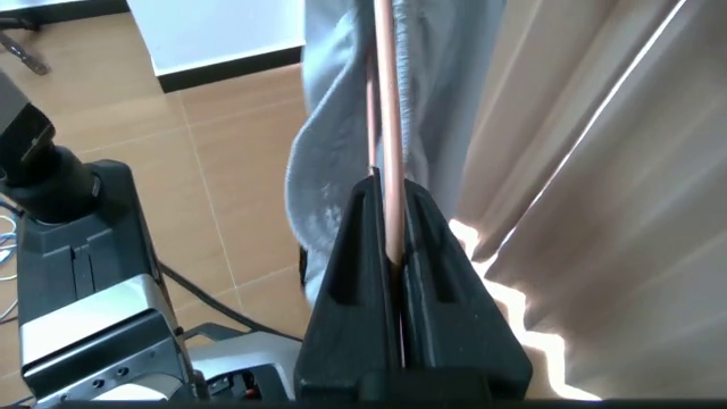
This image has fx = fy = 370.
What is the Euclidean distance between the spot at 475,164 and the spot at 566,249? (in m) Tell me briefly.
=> ~0.327 m
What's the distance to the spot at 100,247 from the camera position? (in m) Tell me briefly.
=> Roughly 0.449 m from the viewpoint.
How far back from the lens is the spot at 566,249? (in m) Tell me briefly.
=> 0.873 m from the camera.
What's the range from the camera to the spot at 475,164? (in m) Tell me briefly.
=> 1.044 m, roughly.
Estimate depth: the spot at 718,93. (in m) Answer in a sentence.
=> Its depth is about 0.518 m.
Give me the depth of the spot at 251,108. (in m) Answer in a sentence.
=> Its depth is about 1.663 m.
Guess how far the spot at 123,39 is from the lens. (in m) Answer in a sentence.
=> It's about 1.983 m away.
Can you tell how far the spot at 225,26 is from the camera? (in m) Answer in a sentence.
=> It's about 1.685 m away.
